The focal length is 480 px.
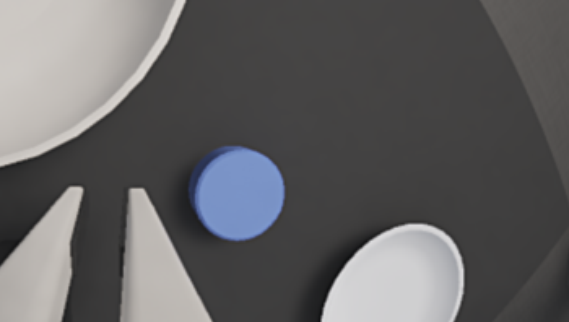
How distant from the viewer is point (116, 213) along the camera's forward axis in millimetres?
209

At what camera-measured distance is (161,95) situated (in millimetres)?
209

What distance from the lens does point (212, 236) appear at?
0.743 ft

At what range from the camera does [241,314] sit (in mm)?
238

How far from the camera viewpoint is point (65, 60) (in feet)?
0.596

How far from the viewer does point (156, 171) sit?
0.699 ft

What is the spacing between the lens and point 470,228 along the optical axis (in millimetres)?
284

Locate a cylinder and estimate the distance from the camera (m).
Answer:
[236, 192], 0.206 m

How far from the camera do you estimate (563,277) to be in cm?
33.4
